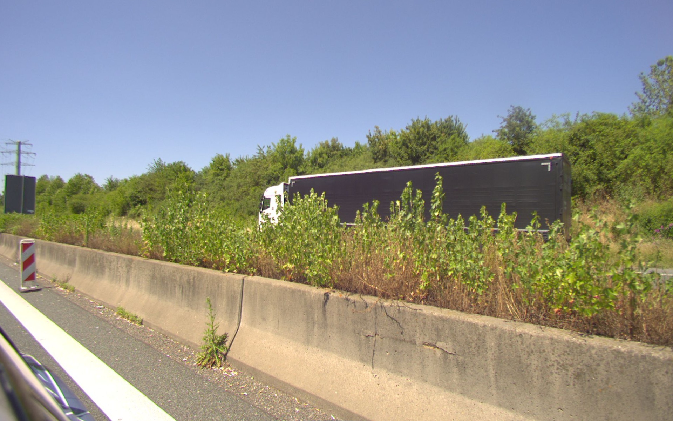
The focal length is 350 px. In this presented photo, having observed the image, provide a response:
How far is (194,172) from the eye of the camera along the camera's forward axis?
5702 centimetres

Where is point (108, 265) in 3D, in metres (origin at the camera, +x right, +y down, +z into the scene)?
(-3.83, 0.94, 6.03)

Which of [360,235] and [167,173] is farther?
[167,173]

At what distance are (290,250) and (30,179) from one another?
69.7 feet

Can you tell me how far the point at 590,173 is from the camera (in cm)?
1129

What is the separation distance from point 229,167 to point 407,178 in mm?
52666

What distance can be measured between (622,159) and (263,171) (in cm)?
3779

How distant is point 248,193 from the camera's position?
4314 cm

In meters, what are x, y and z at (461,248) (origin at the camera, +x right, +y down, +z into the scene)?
(1.11, 0.33, 2.96)

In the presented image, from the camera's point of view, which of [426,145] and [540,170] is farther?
[426,145]

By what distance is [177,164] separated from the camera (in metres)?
62.6

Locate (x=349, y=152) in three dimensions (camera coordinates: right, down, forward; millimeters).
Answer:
(2338, -7186, 45513)

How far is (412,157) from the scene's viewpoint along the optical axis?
32748mm

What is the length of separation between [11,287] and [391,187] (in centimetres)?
1311

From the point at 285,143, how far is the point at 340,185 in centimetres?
2731

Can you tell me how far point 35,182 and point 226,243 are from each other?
70.2ft

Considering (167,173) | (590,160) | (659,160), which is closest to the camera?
(590,160)

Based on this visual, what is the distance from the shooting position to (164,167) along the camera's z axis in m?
66.3

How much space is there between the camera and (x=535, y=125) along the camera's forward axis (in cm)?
2558

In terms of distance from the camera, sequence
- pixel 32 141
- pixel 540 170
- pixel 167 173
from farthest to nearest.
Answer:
1. pixel 167 173
2. pixel 540 170
3. pixel 32 141

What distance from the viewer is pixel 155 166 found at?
211 feet

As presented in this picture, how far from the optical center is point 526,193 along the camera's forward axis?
40.7 feet
